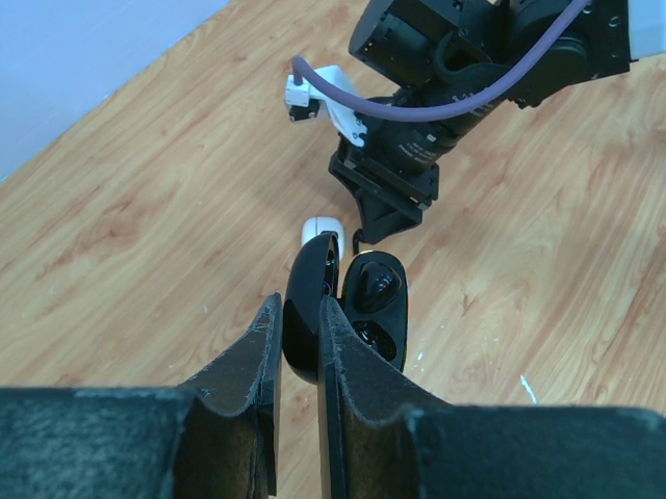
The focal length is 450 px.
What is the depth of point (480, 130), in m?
0.55
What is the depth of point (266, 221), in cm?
50.2
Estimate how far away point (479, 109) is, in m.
0.32
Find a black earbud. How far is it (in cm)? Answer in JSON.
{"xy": [380, 283], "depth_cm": 15.6}
